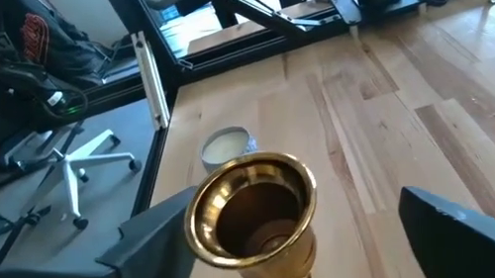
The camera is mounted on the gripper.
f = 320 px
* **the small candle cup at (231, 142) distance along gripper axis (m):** 0.241
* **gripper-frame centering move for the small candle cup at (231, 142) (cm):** 6.4 to the left, 7.1 down
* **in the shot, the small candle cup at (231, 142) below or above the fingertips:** above
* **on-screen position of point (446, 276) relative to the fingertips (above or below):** below
